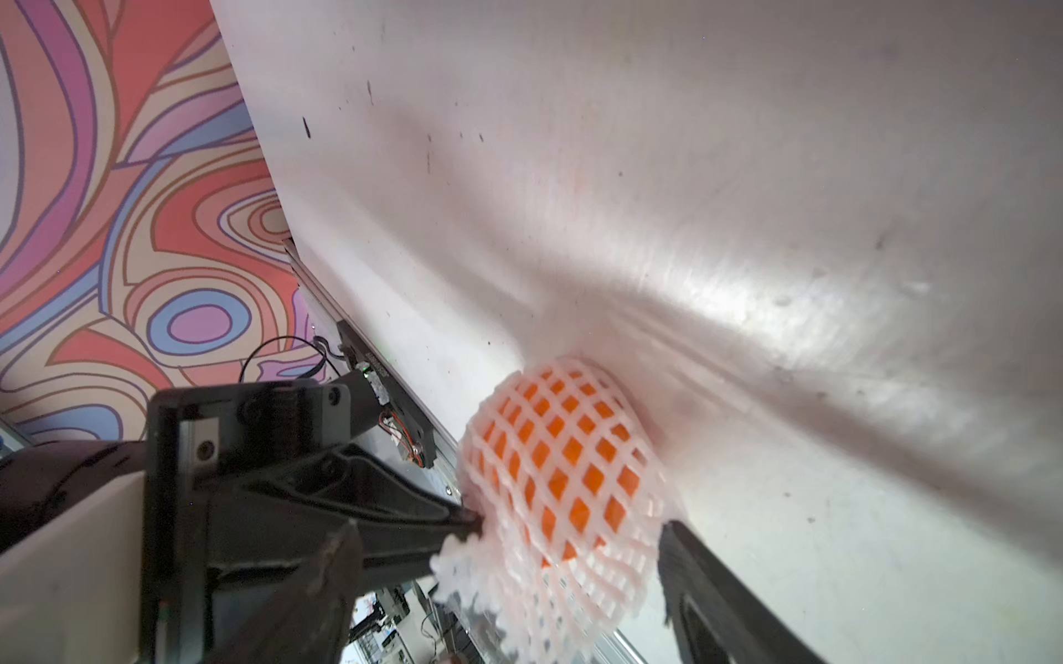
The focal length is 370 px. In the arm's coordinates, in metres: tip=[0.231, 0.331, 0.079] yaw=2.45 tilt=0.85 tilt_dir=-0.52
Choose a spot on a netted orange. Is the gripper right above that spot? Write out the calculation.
Netted orange: at (563, 460)
Where the gripper would land: (622, 444)
Offset right in the image ≈ -0.010 m
Offset up in the image ≈ -0.005 m
Image right, in the arm's axes = (cos(yaw), sin(yaw)) = (cos(2.45), sin(2.45)) = (-0.770, 0.638)
Image up, in the arm's axes = (-sin(yaw), cos(yaw)) = (-0.638, -0.770)
Move = offset right × image right + offset up × image up = -0.010 × (-0.770, 0.638) + (-0.005) × (-0.638, -0.770) = (0.011, -0.003) m
Goal = tip + move = (0.231, 0.331) + (0.011, -0.003) = (0.242, 0.328) m
Distance to move = √(0.011² + (-0.003)²) = 0.011 m
Lined up (within 0.02 m)? 0.011 < 0.02, so yes
